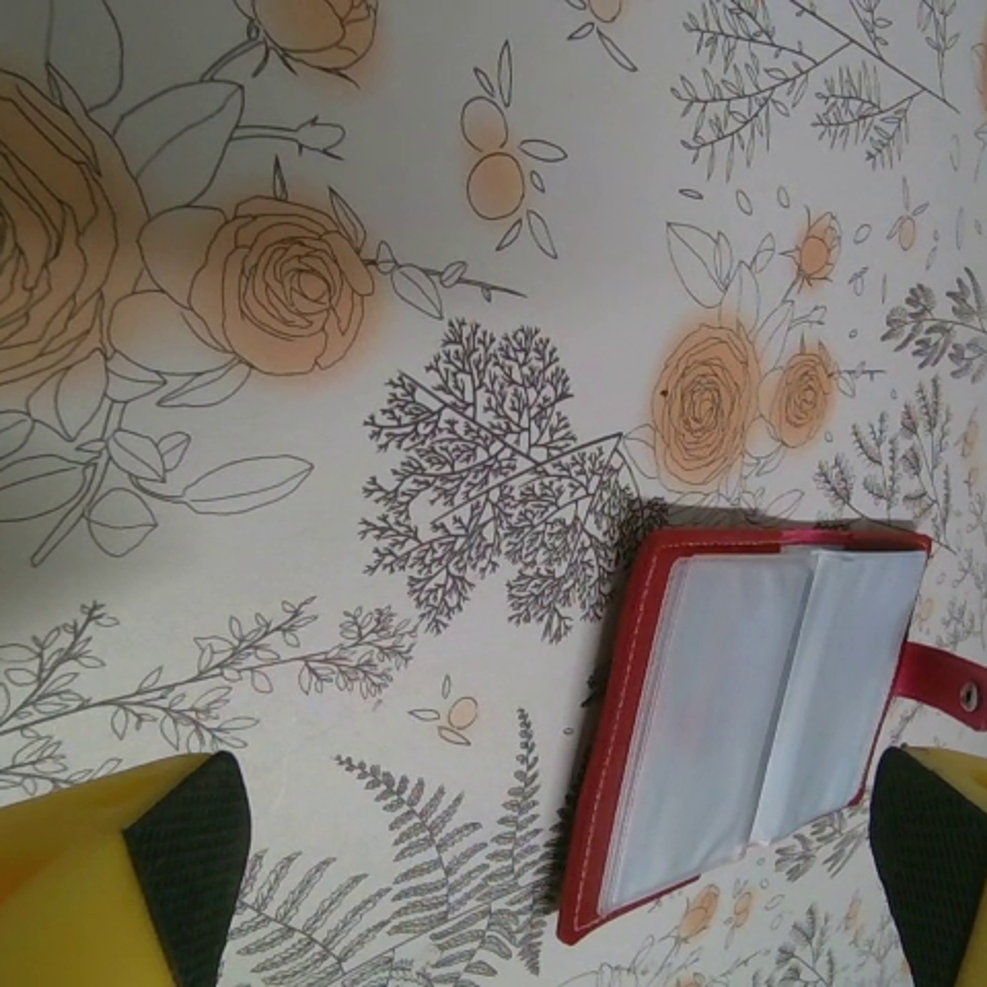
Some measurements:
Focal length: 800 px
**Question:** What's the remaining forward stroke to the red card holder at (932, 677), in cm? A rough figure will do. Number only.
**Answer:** 16

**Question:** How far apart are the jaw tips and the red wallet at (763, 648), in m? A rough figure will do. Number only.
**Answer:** 0.14

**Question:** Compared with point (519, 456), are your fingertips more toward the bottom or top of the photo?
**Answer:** Bottom

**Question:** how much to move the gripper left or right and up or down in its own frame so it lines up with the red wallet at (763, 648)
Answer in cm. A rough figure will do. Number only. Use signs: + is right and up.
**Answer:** 6, -6

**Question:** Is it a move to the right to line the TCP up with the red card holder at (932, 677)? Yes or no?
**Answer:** Yes

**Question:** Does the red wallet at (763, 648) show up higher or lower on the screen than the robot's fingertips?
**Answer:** Higher

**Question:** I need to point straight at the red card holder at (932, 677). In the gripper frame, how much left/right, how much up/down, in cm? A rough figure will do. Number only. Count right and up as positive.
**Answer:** 14, -11

